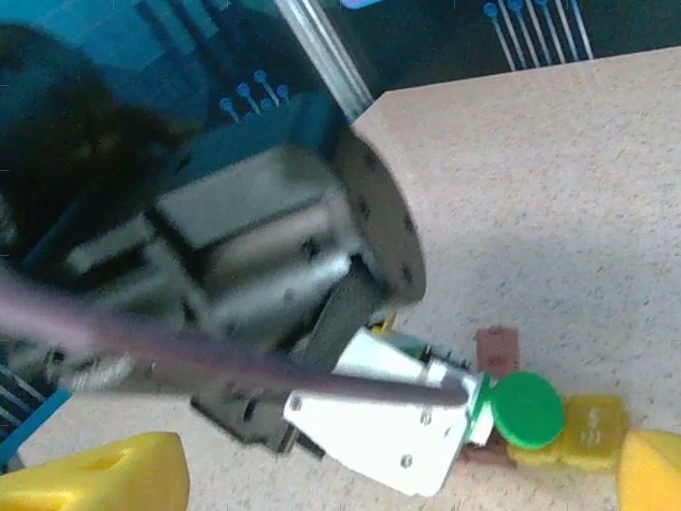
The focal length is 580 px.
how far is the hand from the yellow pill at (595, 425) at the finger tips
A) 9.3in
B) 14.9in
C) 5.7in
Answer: A
